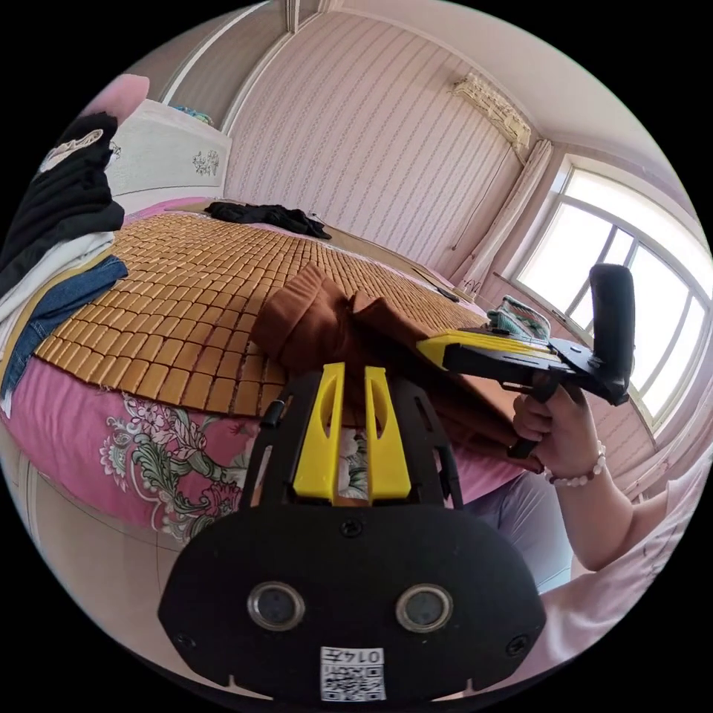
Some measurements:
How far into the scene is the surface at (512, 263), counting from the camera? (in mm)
Close to 2122 mm.
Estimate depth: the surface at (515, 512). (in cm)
Its depth is about 40.1 cm.
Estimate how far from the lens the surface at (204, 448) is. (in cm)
The camera is 16.4 cm from the surface at (204, 448).
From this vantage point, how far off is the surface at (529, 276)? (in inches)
Maybe 80.0 in.
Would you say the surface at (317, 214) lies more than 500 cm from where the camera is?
No
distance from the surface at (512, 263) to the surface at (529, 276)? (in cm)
About 28.7 cm, straight-line.
